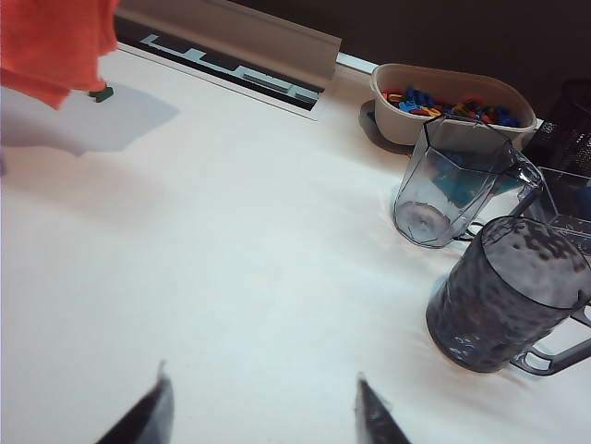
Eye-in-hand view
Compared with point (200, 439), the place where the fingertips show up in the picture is higher.
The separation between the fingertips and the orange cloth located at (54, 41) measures 32.4 cm.
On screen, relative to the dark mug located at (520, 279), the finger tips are lower.
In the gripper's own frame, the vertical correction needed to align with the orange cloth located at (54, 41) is 3.2 cm up.
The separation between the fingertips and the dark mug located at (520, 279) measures 29.2 cm.
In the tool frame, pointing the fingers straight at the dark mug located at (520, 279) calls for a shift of 17.5 cm right and 12.8 cm down.
